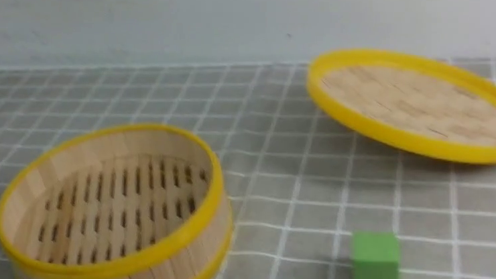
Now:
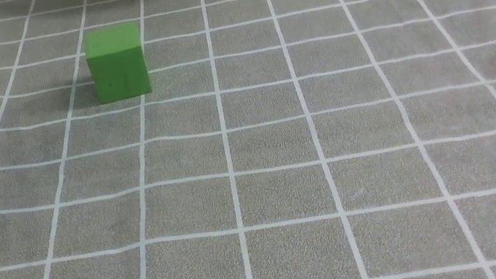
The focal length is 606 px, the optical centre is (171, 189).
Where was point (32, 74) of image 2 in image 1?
[299, 240]
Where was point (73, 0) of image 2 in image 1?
[336, 170]
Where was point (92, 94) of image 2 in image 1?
[348, 277]
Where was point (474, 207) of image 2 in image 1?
out of view
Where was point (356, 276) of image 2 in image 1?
out of view
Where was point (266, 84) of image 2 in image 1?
out of view
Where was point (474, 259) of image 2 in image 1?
out of view
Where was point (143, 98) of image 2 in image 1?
out of view
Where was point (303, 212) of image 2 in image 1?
out of view
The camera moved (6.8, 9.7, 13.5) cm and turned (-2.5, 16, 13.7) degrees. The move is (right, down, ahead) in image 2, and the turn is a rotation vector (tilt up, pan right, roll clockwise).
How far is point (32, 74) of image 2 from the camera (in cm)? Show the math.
In image 1: (299, 240)
Lens distortion: small
With the camera's turn undone = (299, 240) rotated by (2.5, -16, -13.7) degrees = (134, 202)
Disparity in y = 202 - 74 = 128 px
Pixels from centre = 202 - 189 = 13 px
Depth = (focal length * move down - pixels from centre * move ahead) / disparity = (606 * 9.7 - 13 * 13.5) / 128 = (5878.2 - 175.5) / 128 = 5702.7 / 128 = 44.6 cm
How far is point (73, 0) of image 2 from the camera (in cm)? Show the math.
In image 1: (336, 170)
Lens distortion: small
With the camera's turn undone = (336, 170) rotated by (2.5, -16, -13.7) degrees = (153, 127)
Disparity in y = 127 - 0 = 127 px
Pixels from centre = 127 - 189 = -62 px
Depth = (focal length * move down - pixels from centre * move ahead) / disparity = (606 * 9.7 - (-62) * 13.5) / 127 = (5878.2 - (-837)) / 127 = 6715.2 / 127 = 52.9 cm
